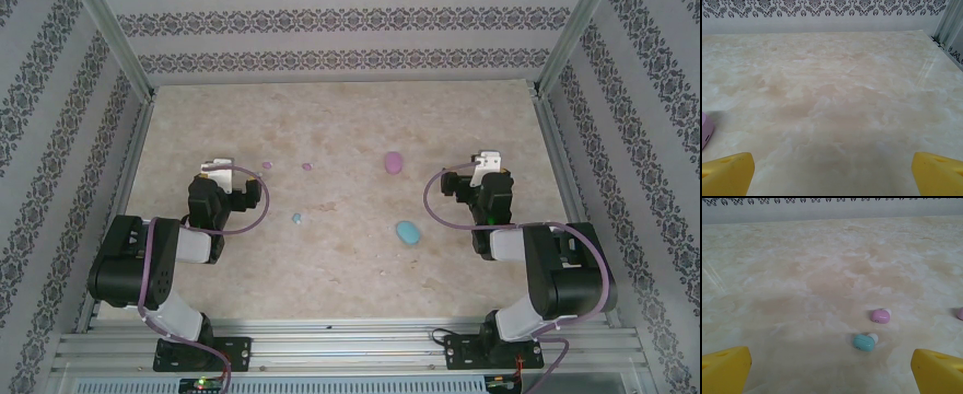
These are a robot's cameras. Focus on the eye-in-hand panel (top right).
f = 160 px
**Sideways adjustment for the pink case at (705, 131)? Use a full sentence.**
The left/right gap between the gripper fingers and the pink case at (705, 131) measures 152 mm to the left.

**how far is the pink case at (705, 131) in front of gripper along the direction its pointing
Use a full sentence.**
The axial distance from the jaws to the pink case at (705, 131) is 86 mm.

